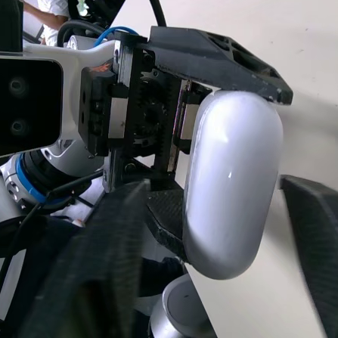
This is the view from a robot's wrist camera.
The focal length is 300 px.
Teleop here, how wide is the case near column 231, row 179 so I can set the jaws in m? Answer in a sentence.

I'd put it at 0.025 meters.

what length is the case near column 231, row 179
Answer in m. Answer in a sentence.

That's around 0.051 meters.

